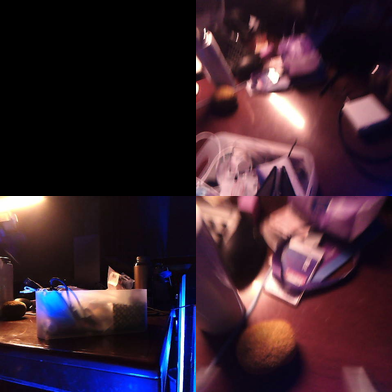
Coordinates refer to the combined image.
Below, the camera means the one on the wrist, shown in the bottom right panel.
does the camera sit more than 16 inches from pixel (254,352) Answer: no
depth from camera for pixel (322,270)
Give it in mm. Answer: 301 millimetres
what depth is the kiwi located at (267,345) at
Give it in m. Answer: 0.205 metres
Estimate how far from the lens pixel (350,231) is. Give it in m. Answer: 0.290 metres
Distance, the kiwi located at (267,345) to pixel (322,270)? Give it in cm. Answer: 15.5 centimetres
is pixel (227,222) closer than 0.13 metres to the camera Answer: no
